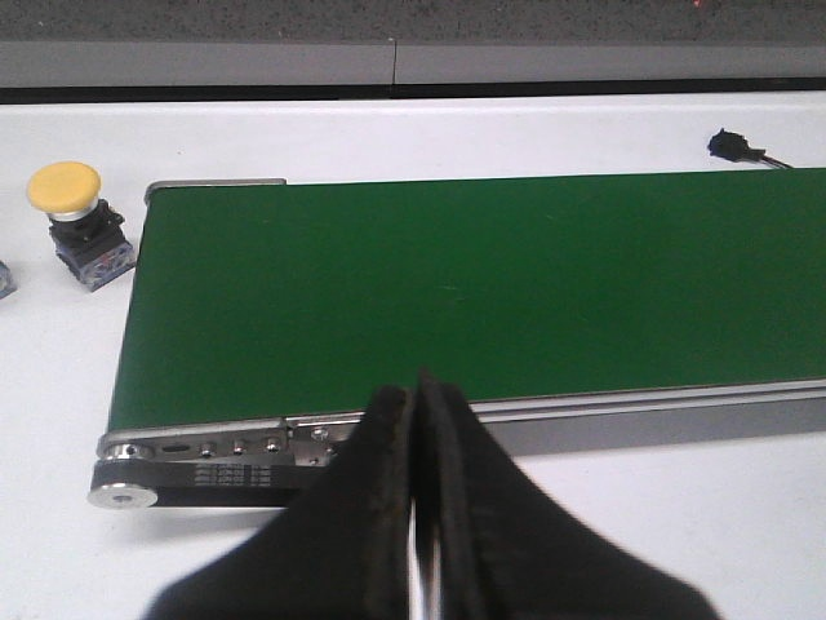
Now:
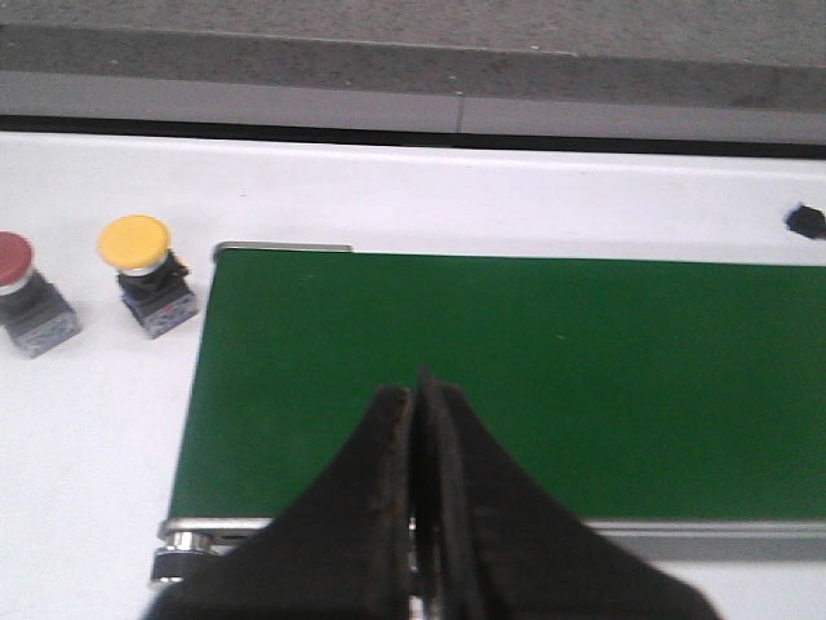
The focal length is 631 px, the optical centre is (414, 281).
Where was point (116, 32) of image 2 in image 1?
out of view
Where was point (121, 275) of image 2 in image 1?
[54, 224]
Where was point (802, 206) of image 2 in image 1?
[723, 131]
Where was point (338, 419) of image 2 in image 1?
[279, 335]
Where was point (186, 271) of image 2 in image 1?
[121, 219]
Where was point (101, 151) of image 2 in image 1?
[32, 119]
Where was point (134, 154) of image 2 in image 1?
[66, 120]
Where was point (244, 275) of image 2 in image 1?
[180, 213]
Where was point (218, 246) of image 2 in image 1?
[150, 186]
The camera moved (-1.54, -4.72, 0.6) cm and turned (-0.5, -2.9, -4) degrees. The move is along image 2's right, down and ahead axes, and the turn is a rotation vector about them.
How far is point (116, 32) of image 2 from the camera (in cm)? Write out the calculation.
Same point in image 1: out of view, so can't triangulate
Depth by eye ≈ 43.3 cm
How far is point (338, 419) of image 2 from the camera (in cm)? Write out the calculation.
Same point in image 1: (279, 335)
Lens distortion: small
Corrected for the turn = (279, 335) rotated by (0.5, 2.9, 4) degrees = (309, 321)
Parallax in y = 321 − 419 = -98 px
Pixels from centre = 321 − 281 = 40 px
Depth = (focal length × move down − pixels from centre × move ahead) / parallax = (631 × (-4.72) − 40 × 0.6) / (-98) = (-2978.32 − 24) / (-98) = -3002.32 / (-98) = 30.6 cm
